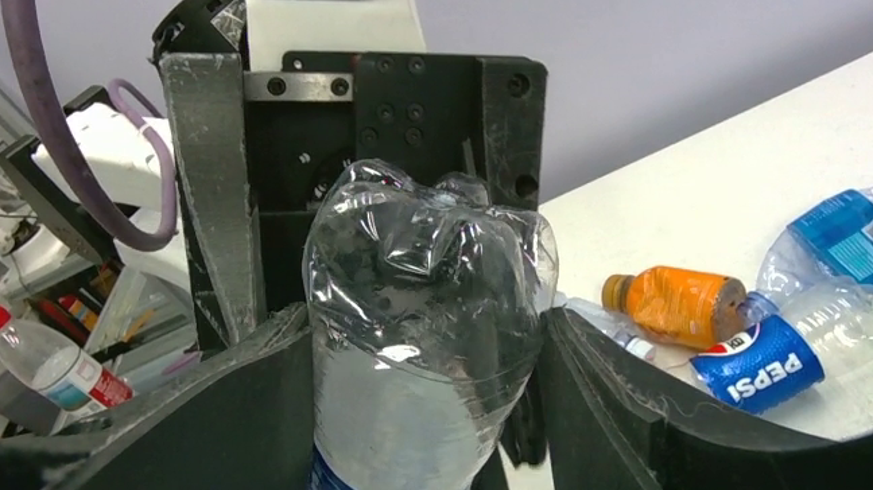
- Which way should the gripper drift, left or right, to bump into the orange bottle @ column 679, row 302?
- right
- Would turning the camera left swing it away from or toward the orange bottle @ column 679, row 302?
- away from
